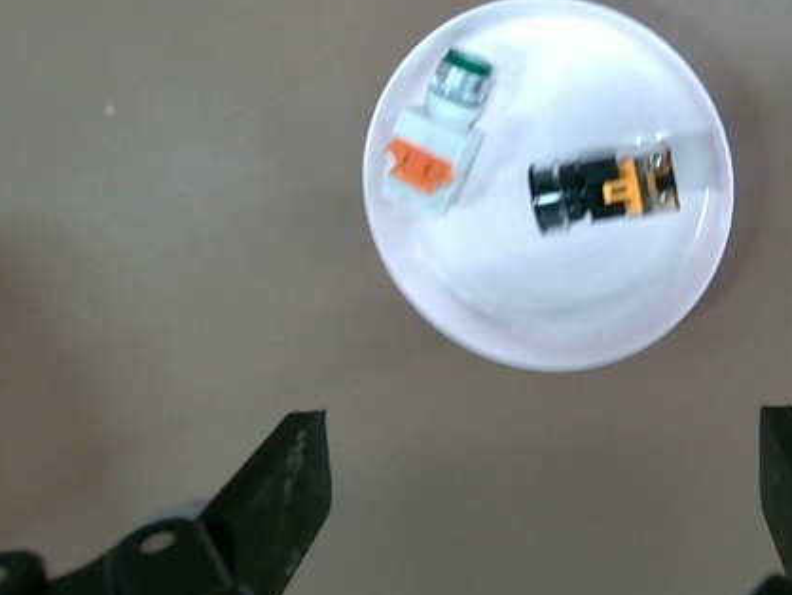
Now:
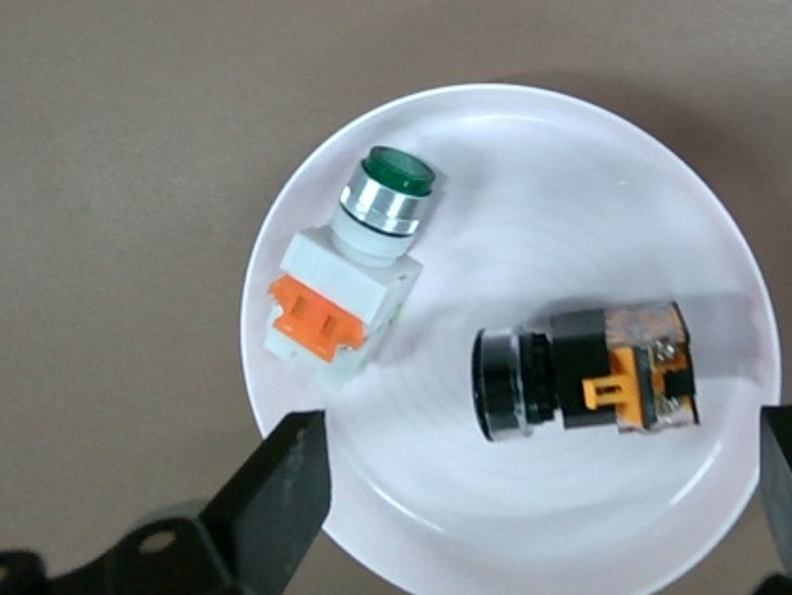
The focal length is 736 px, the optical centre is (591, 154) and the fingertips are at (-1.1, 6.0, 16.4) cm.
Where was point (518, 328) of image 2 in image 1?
[557, 161]
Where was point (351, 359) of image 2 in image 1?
[442, 195]
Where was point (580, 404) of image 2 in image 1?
[601, 202]
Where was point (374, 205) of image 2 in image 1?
[453, 86]
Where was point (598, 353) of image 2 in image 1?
[611, 166]
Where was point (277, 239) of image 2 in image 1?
[387, 117]
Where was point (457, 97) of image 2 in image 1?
[508, 8]
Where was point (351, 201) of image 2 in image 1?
[437, 85]
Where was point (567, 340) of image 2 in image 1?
[590, 163]
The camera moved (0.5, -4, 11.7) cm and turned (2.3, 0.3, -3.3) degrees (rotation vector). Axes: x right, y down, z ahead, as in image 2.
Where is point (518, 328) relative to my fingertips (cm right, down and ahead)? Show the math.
Same point in image 1: (557, 161)
Lens distortion: small
Without the rotation = (557, 161) rotated by (-2.3, -0.3, 3.3) degrees = (552, 188)
Disparity in y = 188 - 328 = -140 px
Pixels from centre = 188 - 154 = 34 px
Depth = (focal length * move down - pixels from centre * move ahead) / disparity = (736 * (-4) - 34 * 11.7) / (-140) = (-2944 - 397.8) / (-140) = -3341.8 / (-140) = 23.9 cm
Right of the camera = (x - centre x) * depth / focal length = (518 - 591) * 23.9 / 736 = -2.4 cm
Down from the camera = (y - centre y) * depth / focal length = (328 - 154) * 23.9 / 736 = 5.7 cm
From the fingertips = (right, down, depth) - fingertips = (-2.4, 5.7, 23.9) - (-1.1, 6.0, 16.4) = (-1.3, -0.3, 7.5) cm
Between the fingers? no
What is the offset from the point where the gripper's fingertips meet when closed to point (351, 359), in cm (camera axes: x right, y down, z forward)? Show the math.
Same point in image 1: (442, 195)
Lens distortion: small
Without the rotation = (442, 195) rotated by (-2.3, -0.3, 3.3) degrees = (435, 216)
Disparity in y = 216 - 359 = -143 px
Pixels from centre = 216 - 154 = 62 px
Depth = (focal length * move down - pixels from centre * move ahead) / disparity = (736 * (-4) - 62 * 11.7) / (-143) = (-2944 - 725.4) / (-143) = -3669.4 / (-143) = 25.7 cm
Right of the camera = (x - centre x) * depth / focal length = (351 - 591) * 25.7 / 736 = -8.4 cm
Down from the camera = (y - centre y) * depth / focal length = (359 - 154) * 25.7 / 736 = 7.2 cm
From the fingertips = (right, down, depth) - fingertips = (-8.4, 7.2, 25.7) - (-1.1, 6.0, 16.4) = (-7.3, 1.2, 9.3) cm
Between the fingers? no
